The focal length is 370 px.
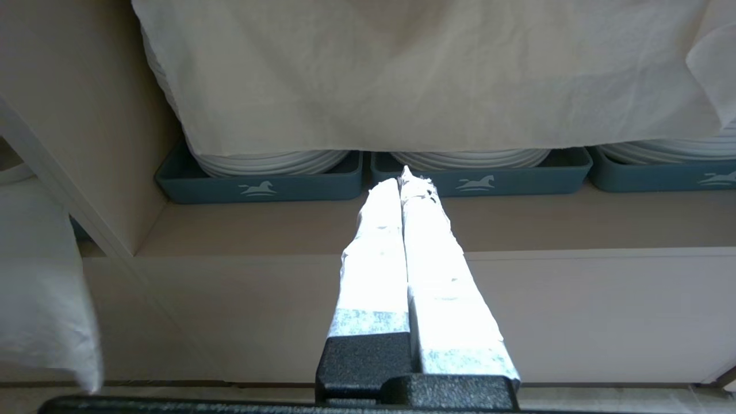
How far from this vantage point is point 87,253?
41.5 cm

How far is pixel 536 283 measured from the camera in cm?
40.7

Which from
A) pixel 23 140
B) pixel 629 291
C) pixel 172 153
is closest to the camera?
pixel 23 140

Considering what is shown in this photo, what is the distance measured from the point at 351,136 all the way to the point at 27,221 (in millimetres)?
375

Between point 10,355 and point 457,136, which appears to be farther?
point 10,355

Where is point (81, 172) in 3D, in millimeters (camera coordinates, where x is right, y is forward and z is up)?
(-276, 347, 34)

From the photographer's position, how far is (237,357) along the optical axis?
56.6cm

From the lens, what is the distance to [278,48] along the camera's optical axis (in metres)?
0.332

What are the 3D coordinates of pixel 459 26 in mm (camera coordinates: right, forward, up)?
(77, 311, 155)

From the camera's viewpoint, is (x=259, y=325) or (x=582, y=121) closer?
(x=582, y=121)

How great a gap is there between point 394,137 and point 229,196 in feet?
0.716

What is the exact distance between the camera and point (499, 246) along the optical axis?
38.3 cm

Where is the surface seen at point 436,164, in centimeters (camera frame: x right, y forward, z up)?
(7.7, 41.9, 4.9)

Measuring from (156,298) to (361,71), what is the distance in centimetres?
37.2

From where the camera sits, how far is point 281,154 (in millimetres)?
414

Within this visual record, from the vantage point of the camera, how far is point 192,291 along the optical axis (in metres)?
0.441

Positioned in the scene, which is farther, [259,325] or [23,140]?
[259,325]

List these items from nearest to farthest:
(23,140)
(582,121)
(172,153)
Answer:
(23,140)
(582,121)
(172,153)

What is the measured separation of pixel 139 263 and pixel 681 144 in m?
0.610

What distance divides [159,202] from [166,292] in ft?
0.364

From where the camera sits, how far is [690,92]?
33.5 cm

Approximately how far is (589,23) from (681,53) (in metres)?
0.094

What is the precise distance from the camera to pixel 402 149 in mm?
400
